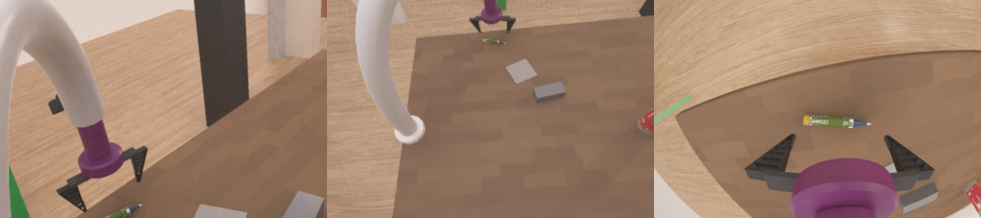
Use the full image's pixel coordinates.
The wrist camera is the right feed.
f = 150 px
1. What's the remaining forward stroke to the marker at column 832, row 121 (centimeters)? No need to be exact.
About 3 cm.
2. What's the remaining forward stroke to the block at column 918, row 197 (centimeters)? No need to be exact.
About 3 cm.
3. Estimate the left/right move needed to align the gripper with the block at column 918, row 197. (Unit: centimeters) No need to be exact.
Just about 20 cm right.
